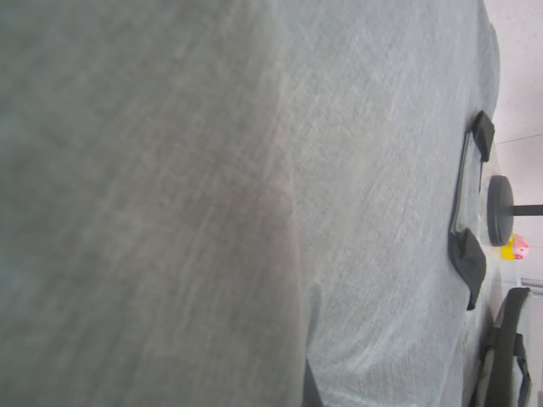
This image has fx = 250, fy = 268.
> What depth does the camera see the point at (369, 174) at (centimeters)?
Approximately 10.8 centimeters.
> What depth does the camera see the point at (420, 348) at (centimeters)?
Approximately 14.6 centimeters.
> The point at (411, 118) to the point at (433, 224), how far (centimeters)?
Approximately 7.0 centimeters.
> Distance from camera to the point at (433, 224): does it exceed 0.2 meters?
Nope.
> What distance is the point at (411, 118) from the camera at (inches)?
Approximately 5.2 inches.
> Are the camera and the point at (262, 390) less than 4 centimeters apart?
Nope.
